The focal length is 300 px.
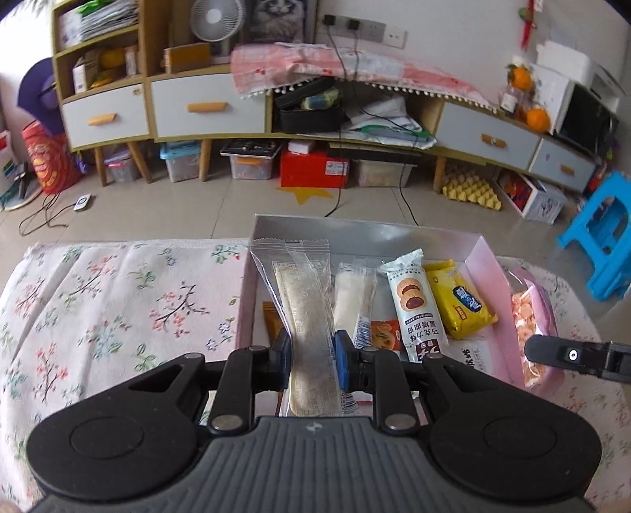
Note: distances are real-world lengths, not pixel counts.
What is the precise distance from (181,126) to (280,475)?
3.169 ft

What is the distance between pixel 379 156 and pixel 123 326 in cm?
88.9

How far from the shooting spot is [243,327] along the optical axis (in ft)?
0.628

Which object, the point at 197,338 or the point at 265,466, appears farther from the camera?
the point at 197,338

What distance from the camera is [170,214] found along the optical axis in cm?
84.2

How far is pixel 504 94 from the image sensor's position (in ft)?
2.454

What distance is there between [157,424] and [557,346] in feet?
0.603

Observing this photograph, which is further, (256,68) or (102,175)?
(102,175)

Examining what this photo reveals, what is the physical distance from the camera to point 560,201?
3.163 ft

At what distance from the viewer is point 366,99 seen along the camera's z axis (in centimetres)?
85.2

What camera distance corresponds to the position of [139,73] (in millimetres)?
712

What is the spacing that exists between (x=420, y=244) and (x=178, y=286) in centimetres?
24.9

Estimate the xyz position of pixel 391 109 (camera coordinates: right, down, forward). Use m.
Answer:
(0.252, -0.508, 0.822)

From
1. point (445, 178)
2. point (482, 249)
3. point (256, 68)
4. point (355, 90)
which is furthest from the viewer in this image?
point (445, 178)

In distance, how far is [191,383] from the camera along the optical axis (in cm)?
7.7

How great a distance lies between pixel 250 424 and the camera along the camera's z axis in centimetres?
6.0

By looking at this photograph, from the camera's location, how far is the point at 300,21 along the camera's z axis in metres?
0.746

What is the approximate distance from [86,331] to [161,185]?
0.889 metres

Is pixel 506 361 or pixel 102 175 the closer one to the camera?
pixel 506 361

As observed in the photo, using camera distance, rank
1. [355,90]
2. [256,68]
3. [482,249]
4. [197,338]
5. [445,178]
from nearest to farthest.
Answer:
[197,338] < [482,249] < [256,68] < [355,90] < [445,178]

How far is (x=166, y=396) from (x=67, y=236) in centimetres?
103.8

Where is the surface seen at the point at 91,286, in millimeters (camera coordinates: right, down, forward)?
(-228, 19, 239)

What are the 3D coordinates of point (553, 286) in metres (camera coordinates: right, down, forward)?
(0.345, 0.026, 0.314)
